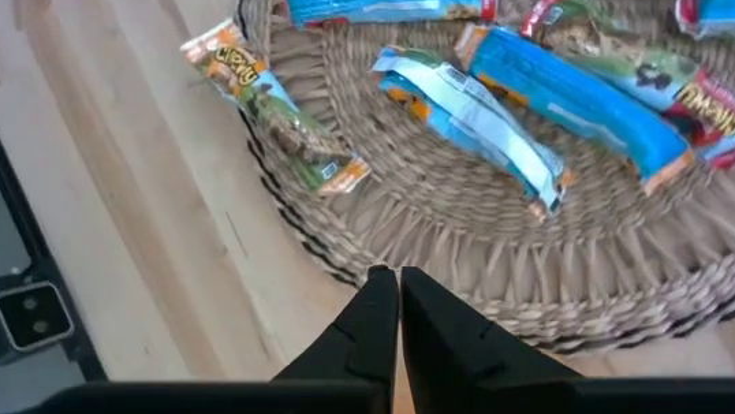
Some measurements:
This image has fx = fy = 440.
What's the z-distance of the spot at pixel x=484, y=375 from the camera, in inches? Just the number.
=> 2.3
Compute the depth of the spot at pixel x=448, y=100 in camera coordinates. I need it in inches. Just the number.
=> 9.8
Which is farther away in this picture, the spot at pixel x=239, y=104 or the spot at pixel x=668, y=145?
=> spot at pixel x=239, y=104
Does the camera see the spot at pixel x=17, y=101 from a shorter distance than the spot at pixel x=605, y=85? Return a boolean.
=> False
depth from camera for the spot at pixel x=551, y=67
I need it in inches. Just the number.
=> 9.1
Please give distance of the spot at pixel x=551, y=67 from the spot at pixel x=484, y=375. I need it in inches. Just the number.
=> 8.3
